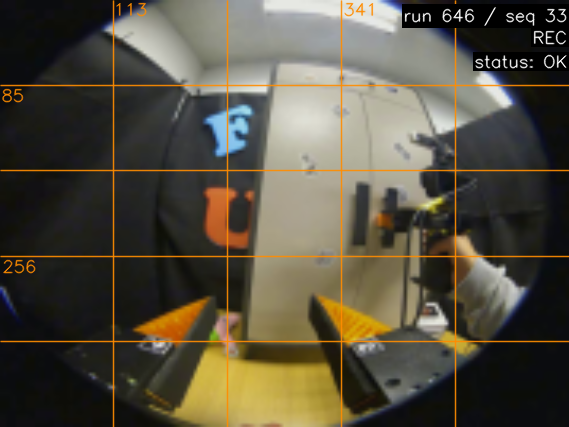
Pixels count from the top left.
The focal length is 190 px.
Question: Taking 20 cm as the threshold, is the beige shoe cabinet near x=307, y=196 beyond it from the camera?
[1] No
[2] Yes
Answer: 2

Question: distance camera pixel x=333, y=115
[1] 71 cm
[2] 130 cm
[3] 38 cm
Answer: 3

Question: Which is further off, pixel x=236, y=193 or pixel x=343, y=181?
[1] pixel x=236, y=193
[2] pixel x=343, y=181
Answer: 1

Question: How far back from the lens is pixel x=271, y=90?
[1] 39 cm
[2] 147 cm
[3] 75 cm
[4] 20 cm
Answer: 1

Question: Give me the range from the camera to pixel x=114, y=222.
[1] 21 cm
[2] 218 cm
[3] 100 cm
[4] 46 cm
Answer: 4

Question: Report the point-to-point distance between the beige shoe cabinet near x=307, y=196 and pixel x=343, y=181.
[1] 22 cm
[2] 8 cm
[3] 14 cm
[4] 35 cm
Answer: 2

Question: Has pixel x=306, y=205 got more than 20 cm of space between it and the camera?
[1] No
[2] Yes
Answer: 2

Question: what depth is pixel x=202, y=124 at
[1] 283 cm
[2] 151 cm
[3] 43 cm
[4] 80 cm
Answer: 4

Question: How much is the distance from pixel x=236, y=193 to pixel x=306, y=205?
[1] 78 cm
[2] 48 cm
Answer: 2

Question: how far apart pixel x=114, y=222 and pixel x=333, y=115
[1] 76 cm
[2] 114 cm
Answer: 1

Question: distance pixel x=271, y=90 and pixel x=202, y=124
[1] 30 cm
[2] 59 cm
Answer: 2

